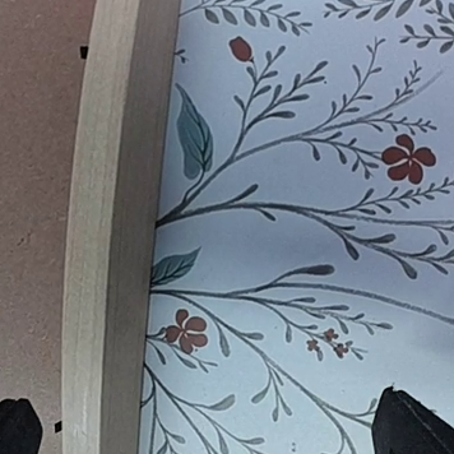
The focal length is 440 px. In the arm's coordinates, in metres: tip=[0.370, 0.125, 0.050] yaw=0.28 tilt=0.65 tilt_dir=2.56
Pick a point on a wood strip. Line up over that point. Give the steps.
Wood strip: at (128, 72)
Where the gripper would land: (261, 369)
Error right in the image ~ -0.032 m
Error up in the image ~ 0.094 m
Image right, in the arm's axes = (cos(yaw), sin(yaw)) = (cos(0.28), sin(0.28)) = (0.961, 0.276)
Image up, in the arm's axes = (-sin(yaw), cos(yaw)) = (-0.276, 0.961)
Move = error right * image right + error up * image up = -0.032 * (0.961, 0.276) + 0.094 * (-0.276, 0.961) = (-0.057, 0.082) m
Goal = tip + move = (0.370, 0.125) + (-0.057, 0.082) = (0.313, 0.207) m
Length of the move = sqrt((-0.057)**2 + 0.082**2) = 0.100 m
Lined up before moving (within 0.02 m)? 0.100 >= 0.02, so no
